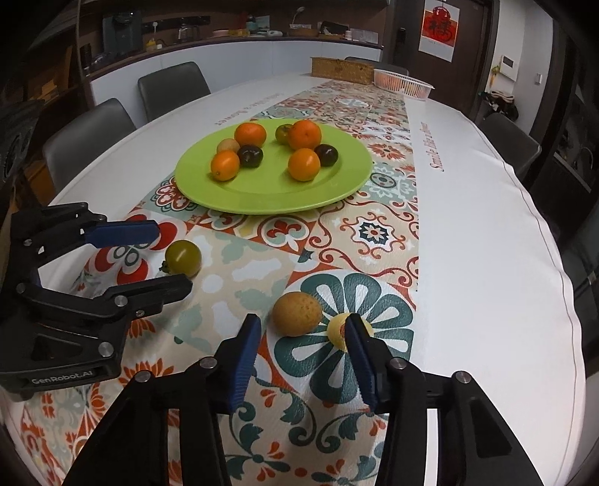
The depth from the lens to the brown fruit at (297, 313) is 120mm.
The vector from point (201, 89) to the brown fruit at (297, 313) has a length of 1244mm.
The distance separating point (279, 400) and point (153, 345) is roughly 89mm.
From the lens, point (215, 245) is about 174mm away.
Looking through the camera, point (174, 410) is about 97mm away.
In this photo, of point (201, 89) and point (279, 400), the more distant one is point (201, 89).
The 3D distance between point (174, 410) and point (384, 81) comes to 1056mm.
